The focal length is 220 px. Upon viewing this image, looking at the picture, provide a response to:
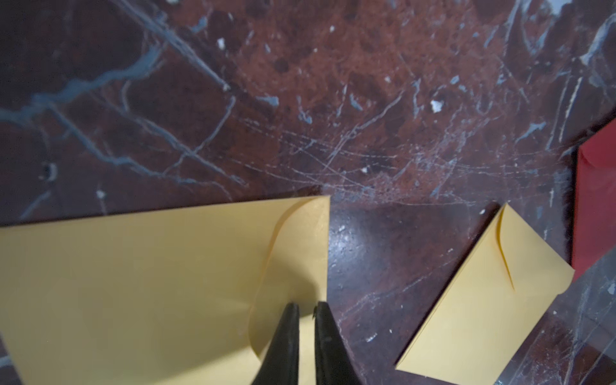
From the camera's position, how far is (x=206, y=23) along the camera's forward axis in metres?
0.064

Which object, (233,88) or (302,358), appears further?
(302,358)

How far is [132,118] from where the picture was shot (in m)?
0.065

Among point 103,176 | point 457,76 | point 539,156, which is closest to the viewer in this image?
point 103,176

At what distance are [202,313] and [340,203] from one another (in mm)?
68

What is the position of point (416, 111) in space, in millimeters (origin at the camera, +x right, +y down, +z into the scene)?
(47, -32, 91)

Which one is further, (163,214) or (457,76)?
(457,76)

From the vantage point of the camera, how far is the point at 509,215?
121 millimetres

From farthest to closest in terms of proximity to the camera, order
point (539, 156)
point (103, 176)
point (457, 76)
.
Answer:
1. point (539, 156)
2. point (457, 76)
3. point (103, 176)

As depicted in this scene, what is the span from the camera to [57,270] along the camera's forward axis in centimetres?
6.7

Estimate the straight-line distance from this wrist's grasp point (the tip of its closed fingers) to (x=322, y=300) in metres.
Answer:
0.009

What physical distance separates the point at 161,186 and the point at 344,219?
0.070 meters

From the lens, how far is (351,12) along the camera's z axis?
0.075 m

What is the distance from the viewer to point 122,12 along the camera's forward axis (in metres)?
0.058

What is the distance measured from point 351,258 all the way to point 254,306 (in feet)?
0.152

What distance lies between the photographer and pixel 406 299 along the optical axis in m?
0.118

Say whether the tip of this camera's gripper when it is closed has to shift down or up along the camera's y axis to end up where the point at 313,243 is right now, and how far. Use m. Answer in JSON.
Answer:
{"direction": "up", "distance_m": 0.030}

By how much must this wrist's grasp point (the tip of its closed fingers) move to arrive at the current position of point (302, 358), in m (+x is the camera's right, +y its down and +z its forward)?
(-0.002, 0.024, 0.008)

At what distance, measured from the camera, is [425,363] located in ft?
0.449

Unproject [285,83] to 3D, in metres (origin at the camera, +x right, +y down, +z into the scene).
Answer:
(-0.007, -0.035, 0.074)

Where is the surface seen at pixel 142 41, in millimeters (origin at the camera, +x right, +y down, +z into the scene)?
(-46, -40, 61)

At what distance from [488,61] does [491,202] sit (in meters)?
0.067

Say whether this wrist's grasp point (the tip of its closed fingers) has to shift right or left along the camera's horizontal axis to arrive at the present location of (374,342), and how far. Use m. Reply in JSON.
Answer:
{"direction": "right", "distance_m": 0.038}

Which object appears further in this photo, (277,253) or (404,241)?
(404,241)

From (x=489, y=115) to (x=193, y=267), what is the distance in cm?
14.4

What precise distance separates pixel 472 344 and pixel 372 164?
14.7cm

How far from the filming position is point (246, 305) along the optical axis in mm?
88
